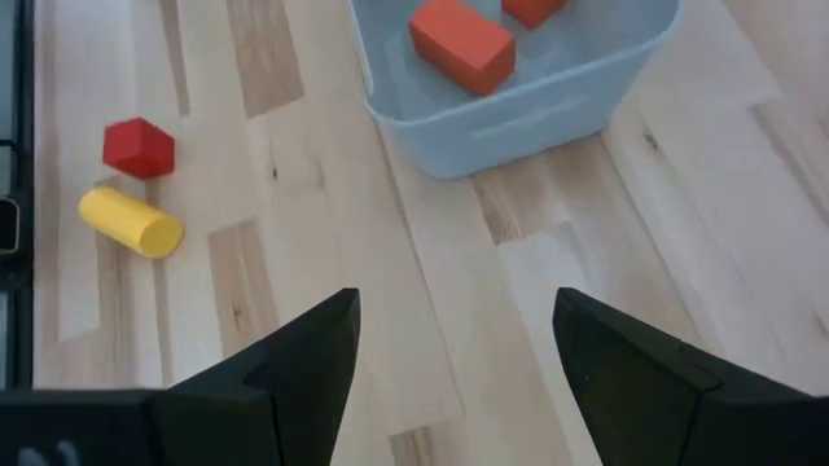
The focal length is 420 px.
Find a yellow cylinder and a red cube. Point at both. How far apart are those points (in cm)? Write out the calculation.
Yellow cylinder: at (130, 220), depth: about 25.7 cm
Red cube: at (139, 146), depth: about 27.1 cm
Offset across the image: about 4.9 cm
Depth offset = 27.1 - 25.7 = 1.4 cm
Distance = sqrt(offset across the image^2 + depth offset^2) = sqrt(4.9^2 + 1.4^2) = 5.1 cm
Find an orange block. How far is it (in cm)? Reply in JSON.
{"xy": [463, 45], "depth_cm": 23.7}
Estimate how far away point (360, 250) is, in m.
0.252
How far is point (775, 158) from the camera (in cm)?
21.7
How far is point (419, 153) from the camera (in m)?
0.209
